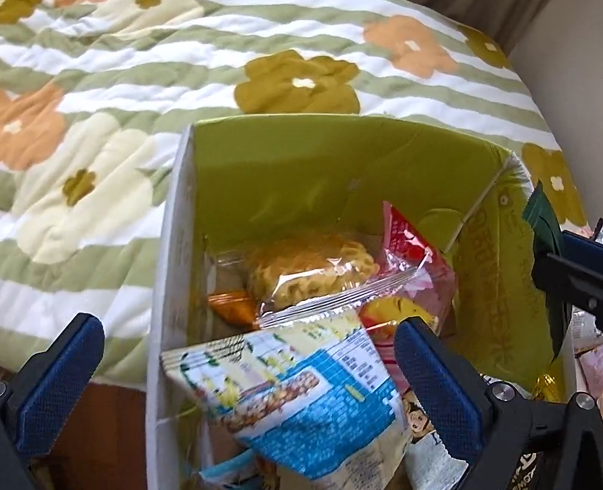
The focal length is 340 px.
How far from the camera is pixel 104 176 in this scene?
460 millimetres

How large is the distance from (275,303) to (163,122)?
0.468 metres

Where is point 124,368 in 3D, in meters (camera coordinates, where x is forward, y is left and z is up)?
(0.367, 0.214, -0.158)

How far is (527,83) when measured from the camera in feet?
3.318

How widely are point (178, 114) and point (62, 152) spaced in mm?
215

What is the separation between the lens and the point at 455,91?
766mm

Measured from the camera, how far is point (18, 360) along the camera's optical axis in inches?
12.92

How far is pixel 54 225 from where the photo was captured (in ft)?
1.341

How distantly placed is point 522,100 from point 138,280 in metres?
1.122

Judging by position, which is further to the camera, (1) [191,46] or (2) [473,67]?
(2) [473,67]

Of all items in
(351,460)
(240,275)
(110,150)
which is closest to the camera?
(351,460)

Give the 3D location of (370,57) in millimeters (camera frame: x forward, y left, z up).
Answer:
(724, -178, 439)

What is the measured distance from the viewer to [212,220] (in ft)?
0.748

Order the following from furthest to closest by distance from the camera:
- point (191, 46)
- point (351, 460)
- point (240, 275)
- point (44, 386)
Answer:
point (191, 46)
point (240, 275)
point (351, 460)
point (44, 386)

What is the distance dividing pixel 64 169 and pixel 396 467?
572 millimetres

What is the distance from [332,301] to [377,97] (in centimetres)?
60.8

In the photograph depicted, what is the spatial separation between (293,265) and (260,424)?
10.2 cm

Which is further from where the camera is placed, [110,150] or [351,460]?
[110,150]

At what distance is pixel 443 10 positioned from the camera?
1.011m

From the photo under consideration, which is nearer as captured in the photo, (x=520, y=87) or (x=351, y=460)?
(x=351, y=460)

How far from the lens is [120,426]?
725 millimetres

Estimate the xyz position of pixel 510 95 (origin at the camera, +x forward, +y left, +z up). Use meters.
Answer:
(0.837, -0.659, 0.431)

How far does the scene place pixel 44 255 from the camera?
0.383 metres
